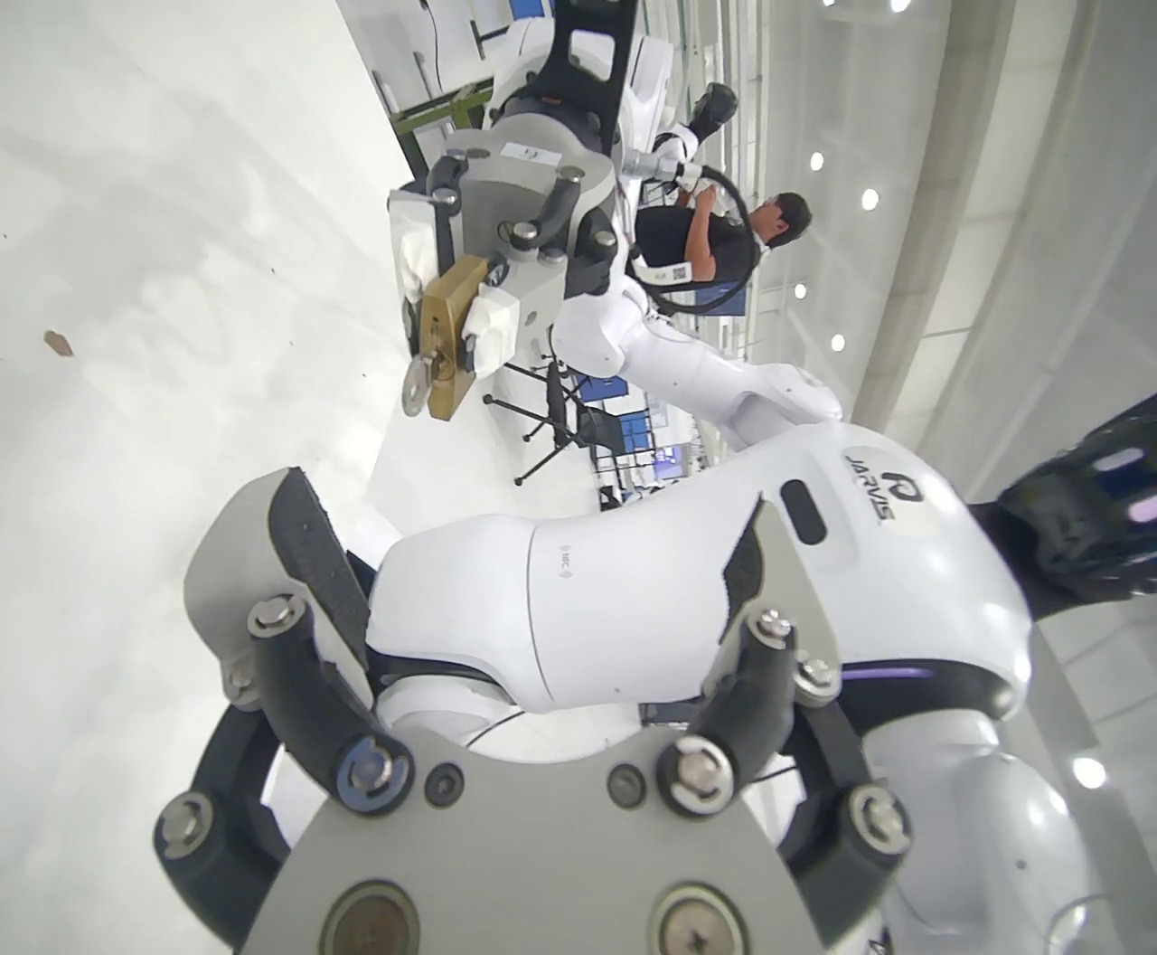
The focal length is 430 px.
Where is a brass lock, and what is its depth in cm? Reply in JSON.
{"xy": [449, 331], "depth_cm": 12.3}
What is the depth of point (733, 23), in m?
3.767
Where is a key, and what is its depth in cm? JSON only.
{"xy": [418, 387], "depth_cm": 12.4}
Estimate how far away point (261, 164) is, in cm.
34.5
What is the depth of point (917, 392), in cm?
425.9
